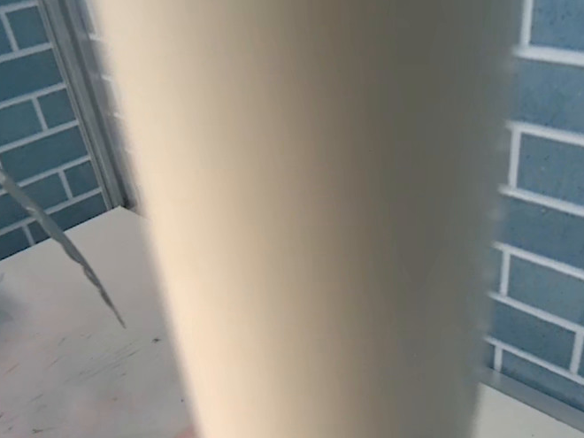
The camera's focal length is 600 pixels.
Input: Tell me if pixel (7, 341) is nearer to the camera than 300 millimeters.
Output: no
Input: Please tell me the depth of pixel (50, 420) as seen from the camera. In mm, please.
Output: 473
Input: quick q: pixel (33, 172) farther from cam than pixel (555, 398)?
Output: yes
